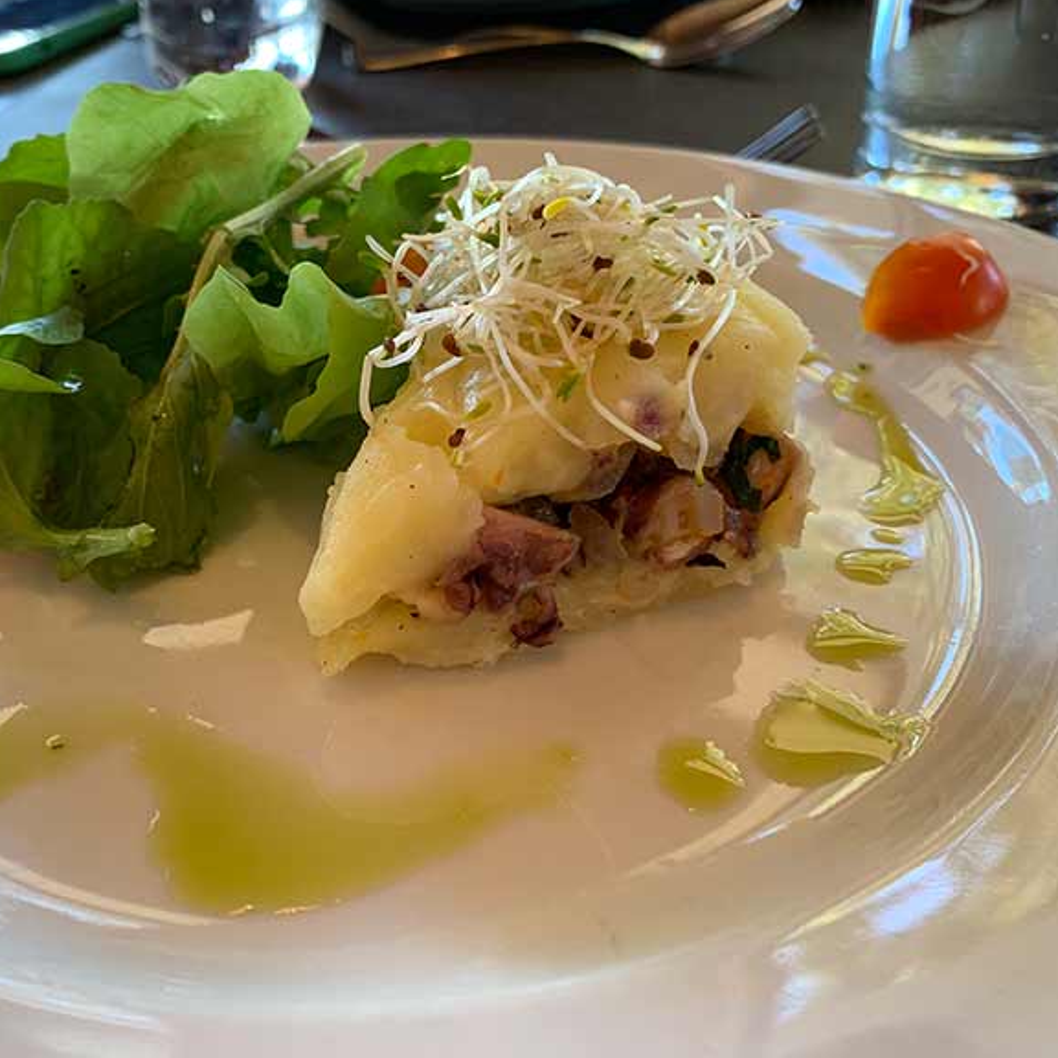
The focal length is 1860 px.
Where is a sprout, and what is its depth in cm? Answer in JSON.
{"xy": [566, 287], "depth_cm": 36.1}
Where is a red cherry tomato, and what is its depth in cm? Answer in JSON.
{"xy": [934, 289], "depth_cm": 40.3}
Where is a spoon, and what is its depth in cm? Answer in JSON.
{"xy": [652, 46], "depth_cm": 63.2}
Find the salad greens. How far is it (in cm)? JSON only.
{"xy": [157, 315], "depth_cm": 41.2}
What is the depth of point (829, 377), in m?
0.41
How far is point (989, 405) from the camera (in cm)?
38.8
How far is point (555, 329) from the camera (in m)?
0.35
